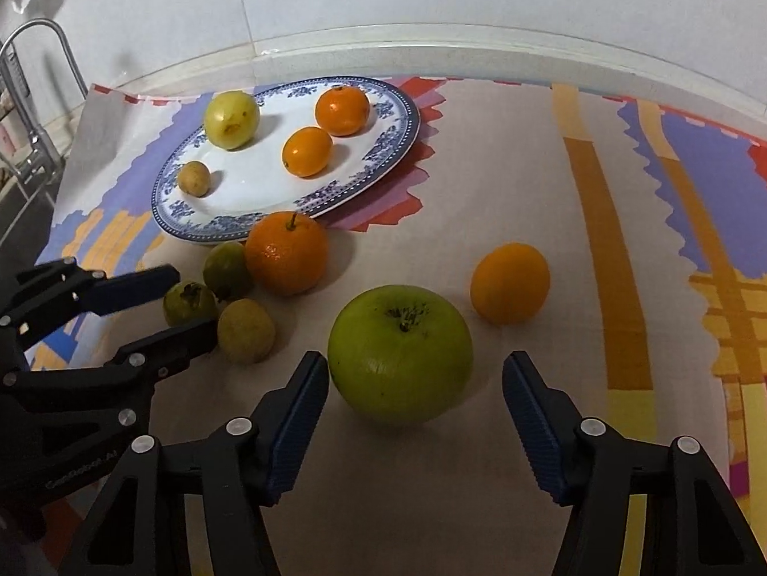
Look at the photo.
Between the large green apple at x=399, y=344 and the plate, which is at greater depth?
That would be the plate.

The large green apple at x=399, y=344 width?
Probably around 4.7 centimetres.

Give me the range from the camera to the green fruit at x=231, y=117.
Somewhere near 22.8 centimetres.

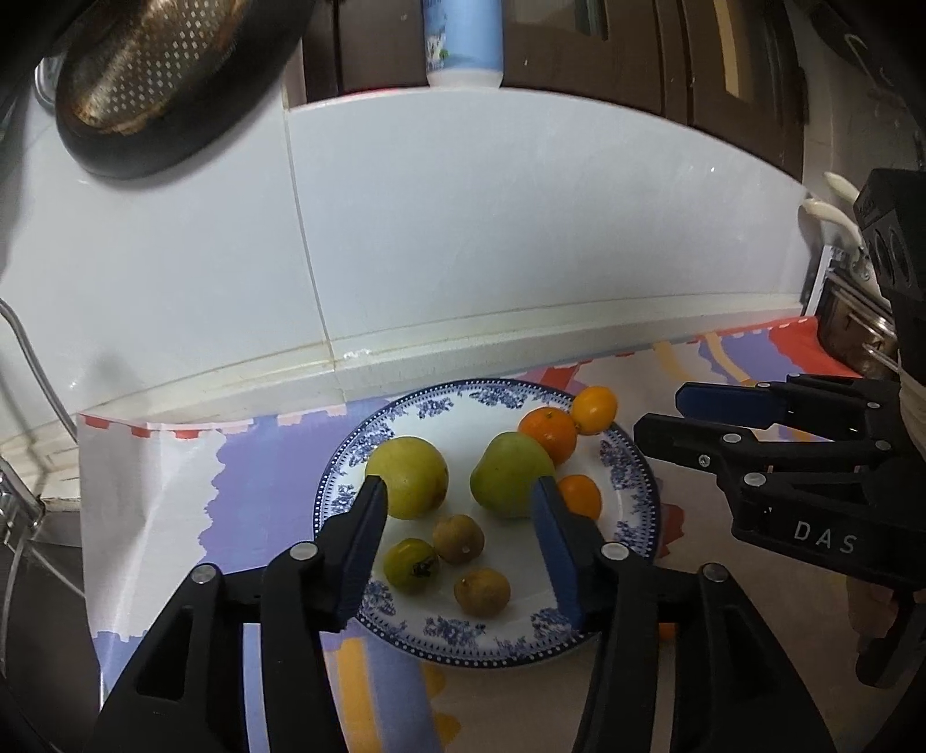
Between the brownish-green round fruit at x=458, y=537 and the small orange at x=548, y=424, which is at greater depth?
That would be the small orange.

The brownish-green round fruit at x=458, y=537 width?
Probably around 2.7 centimetres.

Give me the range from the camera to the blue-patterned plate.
Somewhere near 27.5 centimetres.

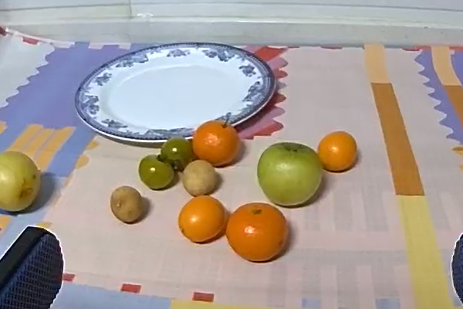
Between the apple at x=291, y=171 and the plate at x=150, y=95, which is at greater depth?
That would be the plate.

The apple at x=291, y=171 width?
Probably around 4.9 centimetres.

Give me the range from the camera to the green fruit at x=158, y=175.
Somewhere near 37.3 centimetres.

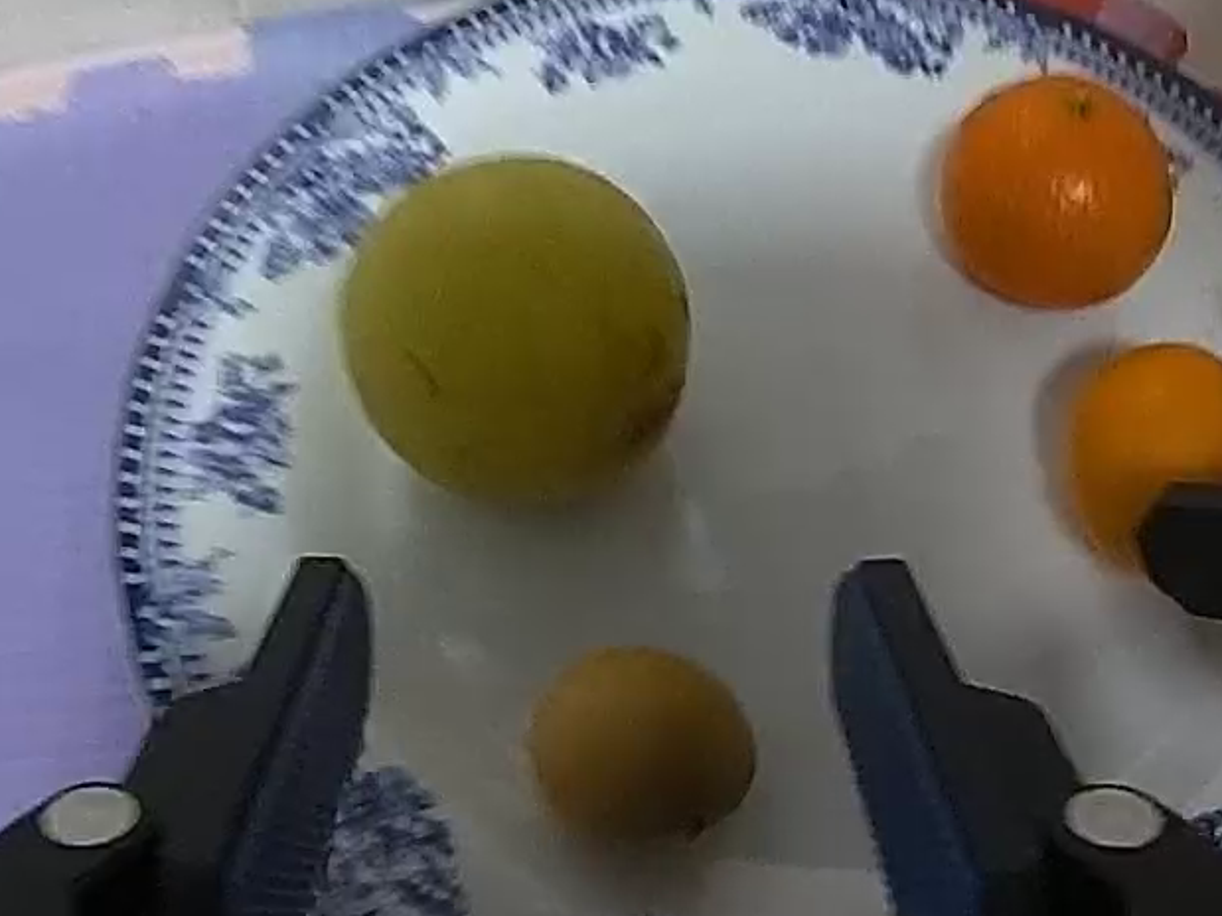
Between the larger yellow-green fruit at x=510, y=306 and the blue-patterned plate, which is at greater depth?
That would be the blue-patterned plate.

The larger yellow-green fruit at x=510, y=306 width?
Probably around 4.6 centimetres.

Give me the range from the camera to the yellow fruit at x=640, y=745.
Somewhere near 13.5 centimetres.

